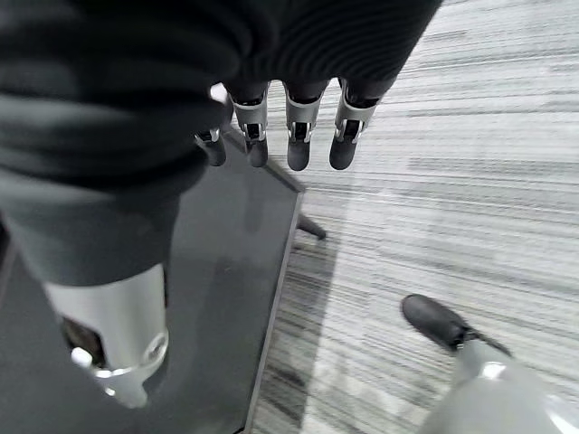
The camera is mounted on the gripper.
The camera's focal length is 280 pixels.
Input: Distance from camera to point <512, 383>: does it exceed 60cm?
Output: nope
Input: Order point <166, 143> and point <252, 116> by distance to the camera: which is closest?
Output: point <166, 143>
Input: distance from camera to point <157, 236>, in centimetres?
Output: about 6.4cm
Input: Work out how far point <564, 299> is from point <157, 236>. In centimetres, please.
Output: about 63.7cm
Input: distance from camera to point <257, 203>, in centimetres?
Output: about 34.6cm
